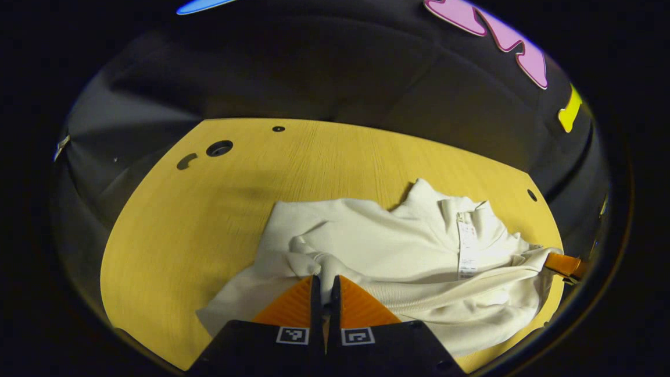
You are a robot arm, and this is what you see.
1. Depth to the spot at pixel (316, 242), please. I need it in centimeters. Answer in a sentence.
In camera coordinates, the spot at pixel (316, 242) has a depth of 16.5cm.
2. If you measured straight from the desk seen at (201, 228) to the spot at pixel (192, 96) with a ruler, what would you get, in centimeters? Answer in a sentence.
The vector from the desk seen at (201, 228) to the spot at pixel (192, 96) has a length of 33.0cm.
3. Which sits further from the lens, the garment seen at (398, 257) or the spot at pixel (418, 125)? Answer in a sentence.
As for the spot at pixel (418, 125) and the garment seen at (398, 257), the farther away is the spot at pixel (418, 125).
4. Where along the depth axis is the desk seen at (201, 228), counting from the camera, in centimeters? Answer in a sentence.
In this image, the depth of the desk seen at (201, 228) is roughly 17.4cm.
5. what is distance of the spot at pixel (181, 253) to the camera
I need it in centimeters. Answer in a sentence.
The spot at pixel (181, 253) has a depth from the camera of 14.6cm.
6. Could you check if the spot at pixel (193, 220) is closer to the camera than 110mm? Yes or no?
no
